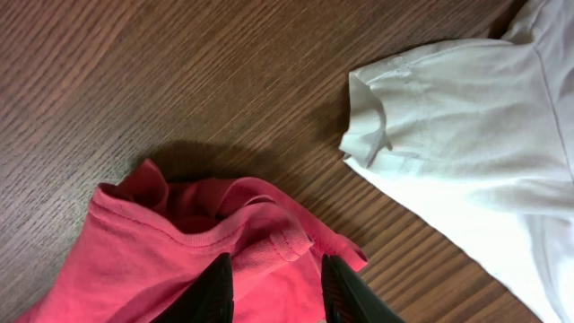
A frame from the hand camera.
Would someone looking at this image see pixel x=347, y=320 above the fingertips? no
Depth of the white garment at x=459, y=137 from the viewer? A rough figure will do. 6 inches
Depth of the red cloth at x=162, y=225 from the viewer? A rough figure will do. 5 inches
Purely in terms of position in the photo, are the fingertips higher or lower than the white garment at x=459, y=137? lower
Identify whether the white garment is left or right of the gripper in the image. right
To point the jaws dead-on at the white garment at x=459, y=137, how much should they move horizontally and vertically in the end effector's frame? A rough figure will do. right 3 inches and up 1 inch
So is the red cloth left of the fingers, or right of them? left
